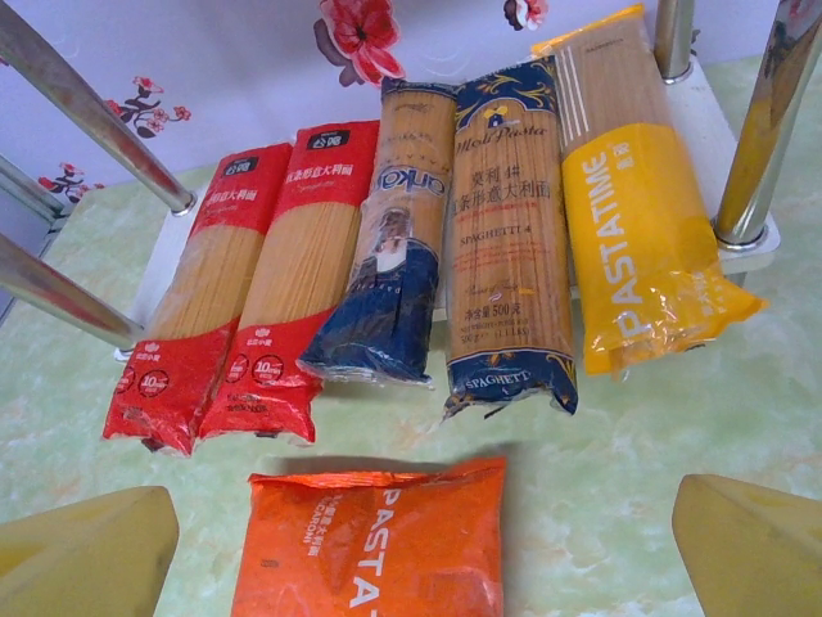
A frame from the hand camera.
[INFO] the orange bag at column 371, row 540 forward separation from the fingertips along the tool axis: 14.0 centimetres
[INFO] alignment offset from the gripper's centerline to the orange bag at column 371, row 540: left 2.7 centimetres, down 17.4 centimetres
